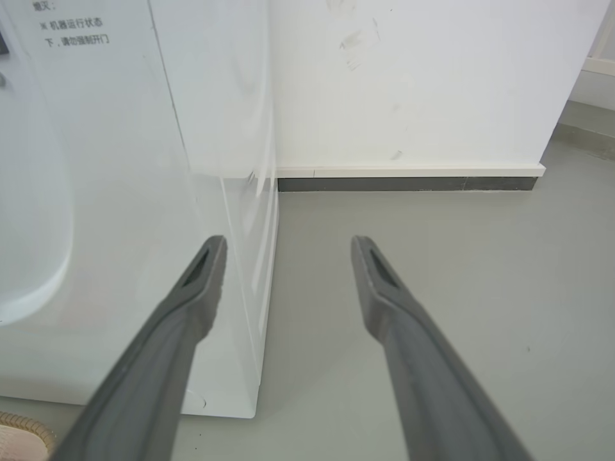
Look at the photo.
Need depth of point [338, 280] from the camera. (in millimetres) 654 millimetres
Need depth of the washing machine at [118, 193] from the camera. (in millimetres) 180 millimetres
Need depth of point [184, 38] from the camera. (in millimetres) 159 millimetres
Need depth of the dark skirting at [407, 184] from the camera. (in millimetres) 879 millimetres
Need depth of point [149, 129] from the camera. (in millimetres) 155 millimetres
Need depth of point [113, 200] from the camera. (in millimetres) 183 millimetres
